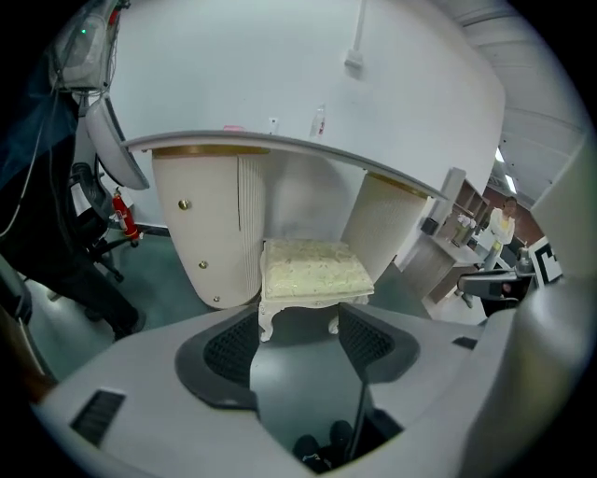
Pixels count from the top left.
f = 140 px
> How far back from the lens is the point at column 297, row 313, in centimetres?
Around 67.8 centimetres
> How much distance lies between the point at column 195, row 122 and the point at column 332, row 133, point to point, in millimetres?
Around 739 millimetres
